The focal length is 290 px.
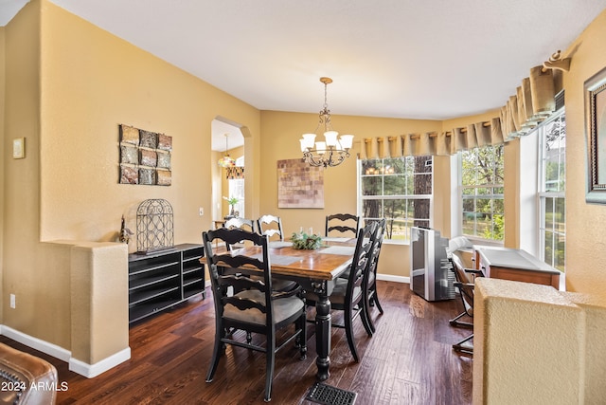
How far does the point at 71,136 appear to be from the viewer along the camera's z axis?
8.34 feet

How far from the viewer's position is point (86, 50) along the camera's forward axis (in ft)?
8.70

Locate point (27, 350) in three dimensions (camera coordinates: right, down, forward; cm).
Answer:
(-227, 122, 242)

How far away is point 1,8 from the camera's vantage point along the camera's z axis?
2.47 m

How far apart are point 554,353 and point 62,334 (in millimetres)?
3089

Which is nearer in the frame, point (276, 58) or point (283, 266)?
point (283, 266)

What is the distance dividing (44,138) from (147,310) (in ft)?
5.74

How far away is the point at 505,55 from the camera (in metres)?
2.26

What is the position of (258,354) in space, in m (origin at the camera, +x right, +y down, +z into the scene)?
(-0.37, 1.25, 2.42)

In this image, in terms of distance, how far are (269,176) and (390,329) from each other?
3.14m

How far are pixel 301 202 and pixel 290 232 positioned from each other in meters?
0.56

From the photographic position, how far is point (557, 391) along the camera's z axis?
0.97 metres

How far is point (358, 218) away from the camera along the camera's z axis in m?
3.71

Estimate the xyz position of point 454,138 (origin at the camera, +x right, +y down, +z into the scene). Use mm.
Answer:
(1883, -798, 3633)

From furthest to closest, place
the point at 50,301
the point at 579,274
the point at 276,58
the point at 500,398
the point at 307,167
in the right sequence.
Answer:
the point at 307,167
the point at 276,58
the point at 50,301
the point at 579,274
the point at 500,398

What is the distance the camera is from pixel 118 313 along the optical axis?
224 centimetres

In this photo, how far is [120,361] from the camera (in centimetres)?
224

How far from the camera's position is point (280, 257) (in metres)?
2.47

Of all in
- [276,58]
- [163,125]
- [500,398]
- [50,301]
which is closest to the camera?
[500,398]

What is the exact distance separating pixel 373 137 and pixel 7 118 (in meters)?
4.13

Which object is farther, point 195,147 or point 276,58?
point 195,147

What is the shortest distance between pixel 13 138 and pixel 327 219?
3.29 m

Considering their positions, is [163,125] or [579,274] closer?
[579,274]
